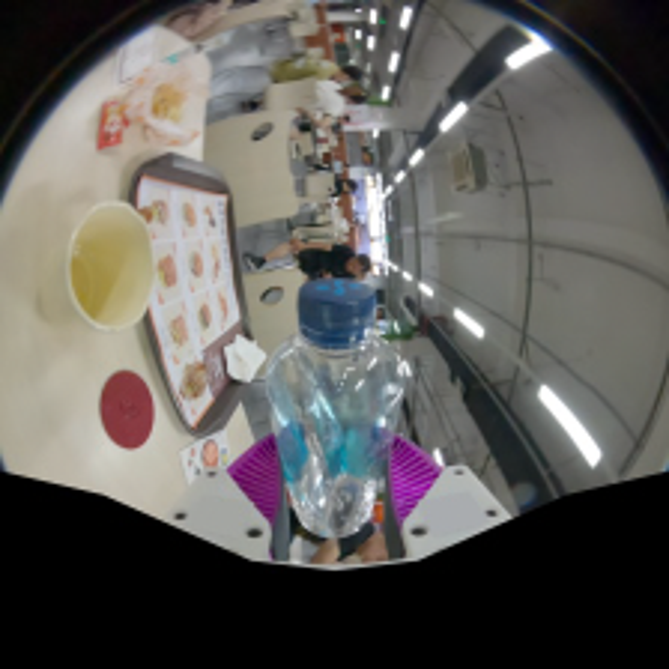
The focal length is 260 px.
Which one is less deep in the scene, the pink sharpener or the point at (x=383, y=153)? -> Not visible
Point to a brown tray, then give the depth in feet. -> (x=189, y=264), 1.2 feet
Locate the red coaster-like disc and estimate the distance from the camera (feet). -> (x=129, y=404), 0.7 feet
